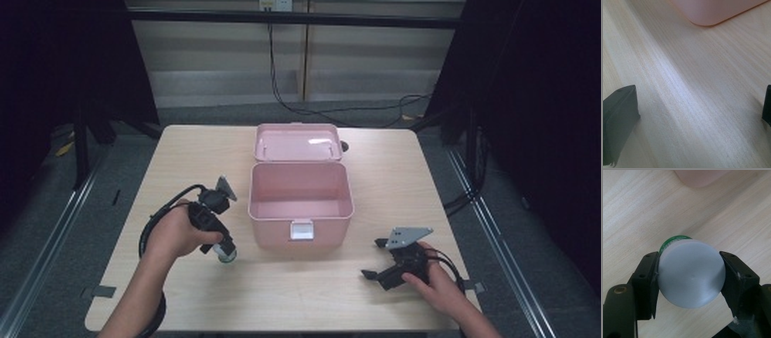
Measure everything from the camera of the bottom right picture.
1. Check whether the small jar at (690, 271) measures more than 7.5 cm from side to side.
no
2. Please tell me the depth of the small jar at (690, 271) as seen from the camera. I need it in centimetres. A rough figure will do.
about 8 cm
